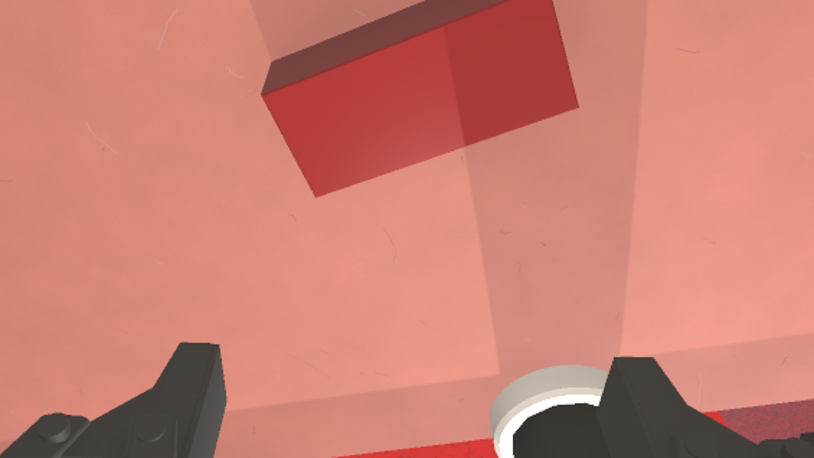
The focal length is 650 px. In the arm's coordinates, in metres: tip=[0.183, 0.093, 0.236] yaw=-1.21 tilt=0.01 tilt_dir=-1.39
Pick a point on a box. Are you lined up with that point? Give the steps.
Box: at (422, 81)
Going straight down, the gripper lands at: (389, 67)
Gap right in the image: about 0.013 m
Gap up in the image: about -0.005 m
Image right, in the arm's axes = (cos(yaw), sin(yaw)) = (cos(-1.21), sin(-1.21)) = (0.353, -0.936)
Image up, in the arm's axes = (-sin(yaw), cos(yaw)) = (0.936, 0.353)
Move = gap right * image right + gap up * image up = 0.013 * (0.353, -0.936) + (-0.005) * (0.936, 0.353) = (0.000, -0.014) m
New position = tip + move = (0.183, 0.093) + (0.000, -0.014) = (0.183, 0.079) m
Distance to move = sqrt(0.000^2 + (-0.014)^2) = 0.014 m
Lined up (within 0.02 m)? 0.014 < 0.02, so yes
